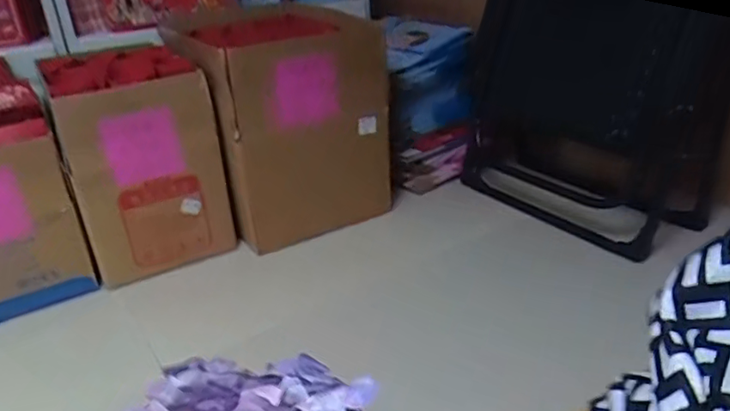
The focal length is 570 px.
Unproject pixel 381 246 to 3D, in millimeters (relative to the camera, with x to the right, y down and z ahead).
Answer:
(45, 109, 1523)

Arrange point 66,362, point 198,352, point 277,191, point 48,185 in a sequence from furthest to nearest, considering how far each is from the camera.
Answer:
point 277,191, point 198,352, point 66,362, point 48,185

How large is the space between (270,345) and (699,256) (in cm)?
149.4

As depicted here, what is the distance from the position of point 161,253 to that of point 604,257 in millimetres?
1109

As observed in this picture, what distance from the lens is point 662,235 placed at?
1.40 metres

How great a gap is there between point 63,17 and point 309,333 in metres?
1.11

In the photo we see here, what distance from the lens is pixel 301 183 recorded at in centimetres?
161.8

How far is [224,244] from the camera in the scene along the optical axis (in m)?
1.47

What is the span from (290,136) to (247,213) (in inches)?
11.23

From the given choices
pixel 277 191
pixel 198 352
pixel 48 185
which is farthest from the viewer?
pixel 277 191

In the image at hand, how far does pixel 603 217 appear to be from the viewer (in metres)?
1.45

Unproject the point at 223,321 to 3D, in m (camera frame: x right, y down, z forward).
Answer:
(-0.379, 0.310, 1.536)

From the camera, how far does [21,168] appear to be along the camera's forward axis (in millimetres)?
1149

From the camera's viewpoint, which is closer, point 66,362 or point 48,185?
point 48,185

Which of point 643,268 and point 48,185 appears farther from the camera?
point 643,268

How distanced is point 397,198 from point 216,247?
0.63 metres

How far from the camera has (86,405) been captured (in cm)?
135.8

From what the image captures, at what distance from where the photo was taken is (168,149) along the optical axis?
127.5cm

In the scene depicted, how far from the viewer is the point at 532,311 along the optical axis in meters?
1.68

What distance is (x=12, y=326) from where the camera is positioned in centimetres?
125.2

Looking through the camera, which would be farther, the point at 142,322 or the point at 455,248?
the point at 455,248

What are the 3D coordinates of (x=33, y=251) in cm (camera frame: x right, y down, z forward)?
(-71.1, 9.9, 122.8)

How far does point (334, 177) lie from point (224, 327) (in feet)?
1.67
